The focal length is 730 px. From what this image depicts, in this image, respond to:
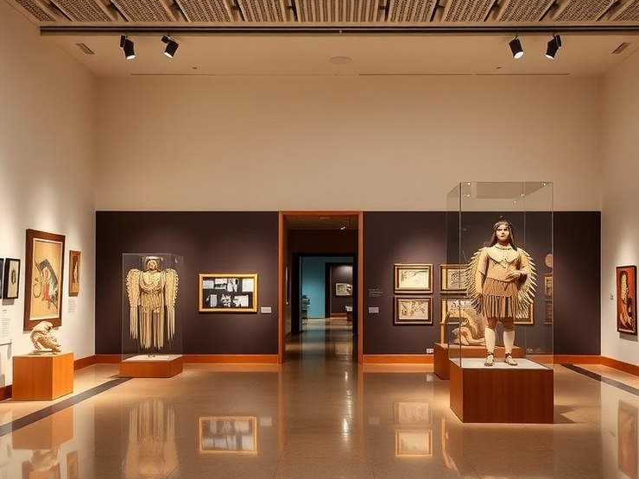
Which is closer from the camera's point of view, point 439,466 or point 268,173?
point 439,466

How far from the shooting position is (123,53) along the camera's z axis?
13948mm

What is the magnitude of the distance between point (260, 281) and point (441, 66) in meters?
5.76

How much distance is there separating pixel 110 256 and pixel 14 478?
9.72 metres

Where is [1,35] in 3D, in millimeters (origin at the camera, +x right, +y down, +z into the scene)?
(-4771, -3055, 10976)

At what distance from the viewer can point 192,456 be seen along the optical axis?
687 cm

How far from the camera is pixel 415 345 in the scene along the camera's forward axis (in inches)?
600

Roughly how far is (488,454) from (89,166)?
1086 cm

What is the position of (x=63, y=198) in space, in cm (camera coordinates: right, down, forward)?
(-477, -77, 1362)

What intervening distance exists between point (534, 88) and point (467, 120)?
1.58 m

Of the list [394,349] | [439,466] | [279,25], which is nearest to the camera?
[439,466]

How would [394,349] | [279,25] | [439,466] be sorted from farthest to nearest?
[394,349] > [279,25] > [439,466]

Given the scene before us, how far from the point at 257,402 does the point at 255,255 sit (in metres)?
5.68

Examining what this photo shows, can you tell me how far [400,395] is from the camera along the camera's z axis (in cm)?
1073

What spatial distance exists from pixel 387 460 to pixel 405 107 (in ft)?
32.6

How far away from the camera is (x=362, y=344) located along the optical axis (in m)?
15.3

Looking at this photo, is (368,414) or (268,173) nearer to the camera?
(368,414)

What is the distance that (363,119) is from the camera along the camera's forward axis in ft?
50.6

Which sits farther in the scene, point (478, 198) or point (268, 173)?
point (268, 173)

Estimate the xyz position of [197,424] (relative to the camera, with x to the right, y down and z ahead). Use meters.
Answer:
(-1.42, 2.15, 8.49)

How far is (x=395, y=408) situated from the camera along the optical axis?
31.4ft

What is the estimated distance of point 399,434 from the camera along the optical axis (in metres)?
7.92

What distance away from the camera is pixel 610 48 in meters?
13.5
